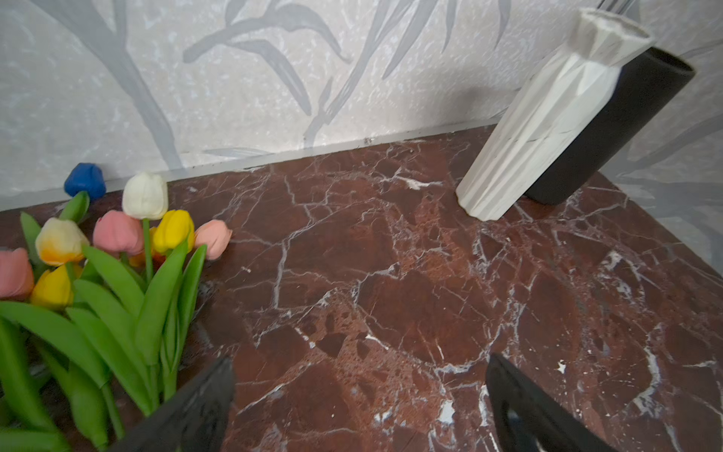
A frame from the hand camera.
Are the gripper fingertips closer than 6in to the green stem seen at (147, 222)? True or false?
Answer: false
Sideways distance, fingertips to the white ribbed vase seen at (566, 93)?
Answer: right: 21.5cm
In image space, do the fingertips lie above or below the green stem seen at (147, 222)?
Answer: below
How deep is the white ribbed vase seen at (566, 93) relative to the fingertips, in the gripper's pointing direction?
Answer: 22.5cm
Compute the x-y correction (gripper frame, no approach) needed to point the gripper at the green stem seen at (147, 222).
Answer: left: 20.8cm, down: 2.2cm
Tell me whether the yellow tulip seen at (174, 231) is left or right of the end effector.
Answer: left
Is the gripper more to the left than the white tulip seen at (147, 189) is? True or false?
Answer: false
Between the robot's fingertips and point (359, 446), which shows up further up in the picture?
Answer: the robot's fingertips
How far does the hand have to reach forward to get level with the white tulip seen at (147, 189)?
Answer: 17.7cm
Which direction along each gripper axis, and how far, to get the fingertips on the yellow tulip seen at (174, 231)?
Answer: left: 18.2cm, down: 3.0cm, forward: 16.4cm
